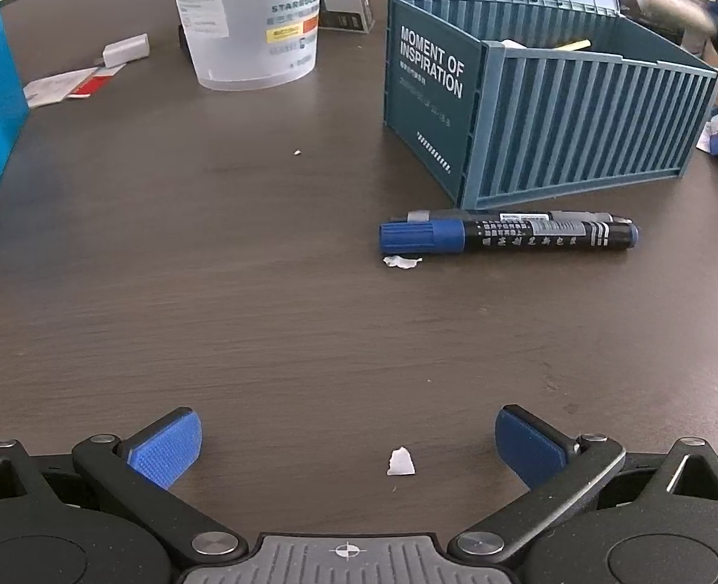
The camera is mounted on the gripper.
**Question:** At which pixel can you see any box, and how far away, in centimeters?
**Answer:** x=550, y=106, 19.6 cm

**Question:** How far from the camera would you say the point at x=361, y=70 is in centimeters?
**Answer:** 37.0

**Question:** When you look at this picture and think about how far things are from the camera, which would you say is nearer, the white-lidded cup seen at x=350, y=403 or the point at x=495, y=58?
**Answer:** Not in view

